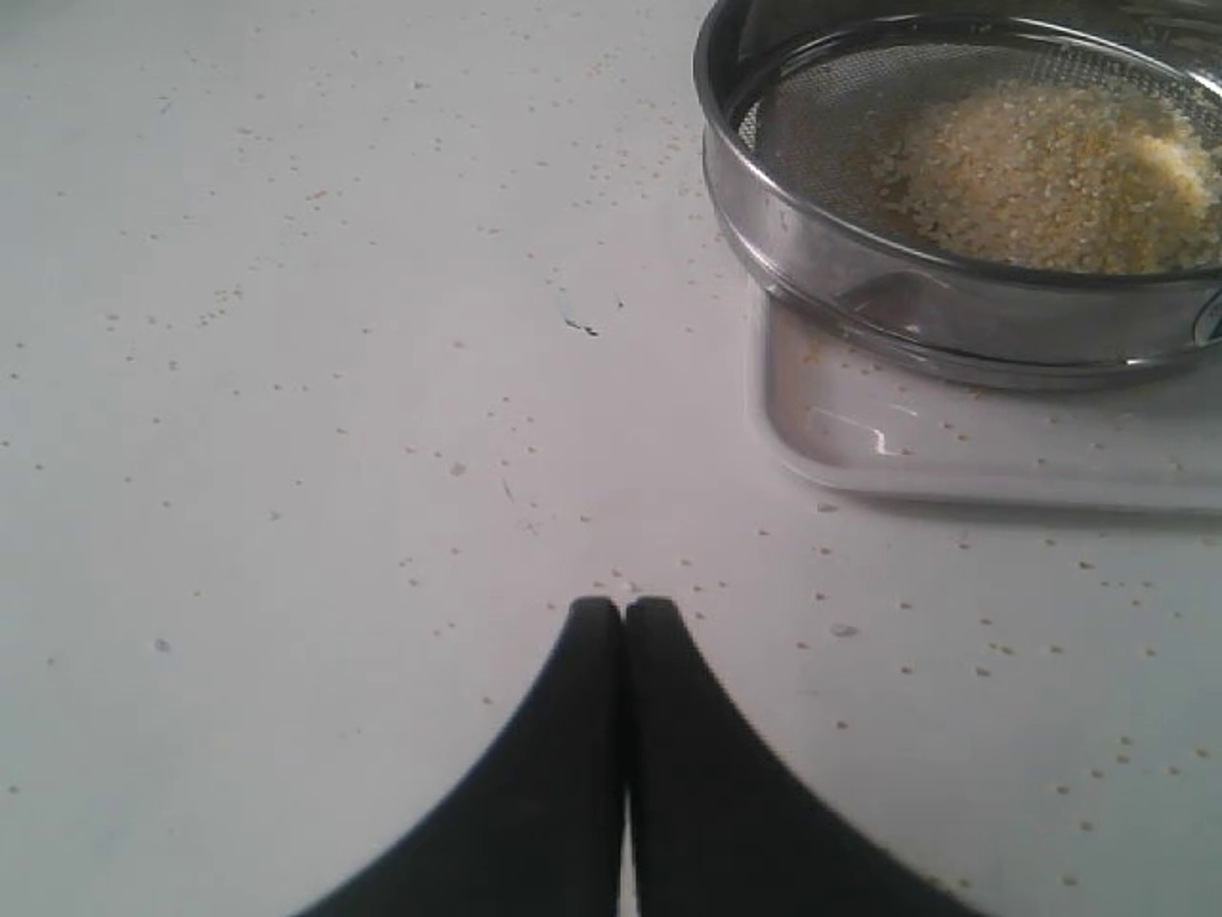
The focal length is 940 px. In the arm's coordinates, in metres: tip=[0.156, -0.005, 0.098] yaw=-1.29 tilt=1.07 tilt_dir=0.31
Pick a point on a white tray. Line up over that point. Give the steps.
White tray: pixel (860, 425)
Spot straight below the gripper: (640, 903)
Gap right in the picture ≈ 0.069 m
Gap up in the picture ≈ 0.129 m
Picture right, in the arm's axes = (cos(yaw), sin(yaw)) = (cos(-1.29), sin(-1.29)) = (0.277, -0.961)
Picture up, in the arm's axes = (-sin(yaw), cos(yaw)) = (0.961, 0.277)
Move = gap right * picture right + gap up * picture up = 0.069 * (0.277, -0.961) + 0.129 * (0.961, 0.277) = (0.143, -0.031) m
Goal = tip + move = (0.156, -0.005) + (0.143, -0.031) = (0.299, -0.036) m
Distance to move = sqrt(0.143^2 + (-0.031)^2) = 0.146 m
Lined up already (within 0.02 m)? 0.146 >= 0.02, so no
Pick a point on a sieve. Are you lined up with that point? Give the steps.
Sieve: pixel (808, 85)
Spot straight below the gripper: (640, 903)
Gap right in the picture ≈ 0.073 m
Gap up in the picture ≈ 0.288 m
Picture right, in the arm's axes = (cos(yaw), sin(yaw)) = (cos(-1.29), sin(-1.29)) = (0.277, -0.961)
Picture up, in the arm's axes = (-sin(yaw), cos(yaw)) = (0.961, 0.277)
Move = gap right * picture right + gap up * picture up = 0.073 * (0.277, -0.961) + 0.288 * (0.961, 0.277) = (0.297, 0.010) m
Goal = tip + move = (0.156, -0.005) + (0.297, 0.010) = (0.453, 0.005) m
Distance to move = sqrt(0.297^2 + 0.010^2) = 0.297 m
Lined up (within 0.02 m)? 0.297 >= 0.02, so no
